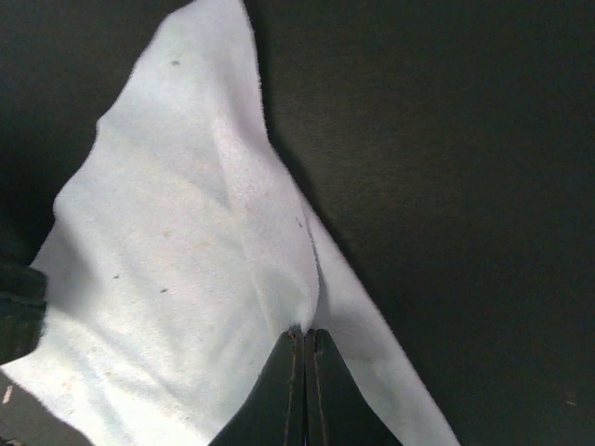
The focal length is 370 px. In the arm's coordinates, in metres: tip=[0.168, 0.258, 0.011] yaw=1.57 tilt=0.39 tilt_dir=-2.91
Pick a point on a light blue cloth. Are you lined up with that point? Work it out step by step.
Light blue cloth: at (177, 251)
Where the gripper would land: (305, 345)
Error right in the image ≈ -0.035 m
Error up in the image ≈ 0.025 m
Image right, in the arm's axes = (cos(yaw), sin(yaw)) = (cos(1.57), sin(1.57)) = (0.001, 1.000)
Image up, in the arm's axes = (-sin(yaw), cos(yaw)) = (-1.000, 0.001)
Move = error right * image right + error up * image up = -0.035 * (0.001, 1.000) + 0.025 * (-1.000, 0.001) = (-0.025, -0.035) m
New position = tip + move = (0.168, 0.258) + (-0.025, -0.035) = (0.143, 0.223) m
Length of the move = sqrt((-0.025)^2 + (-0.035)^2) = 0.043 m
Lined up (within 0.02 m)? 0.043 >= 0.02, so no
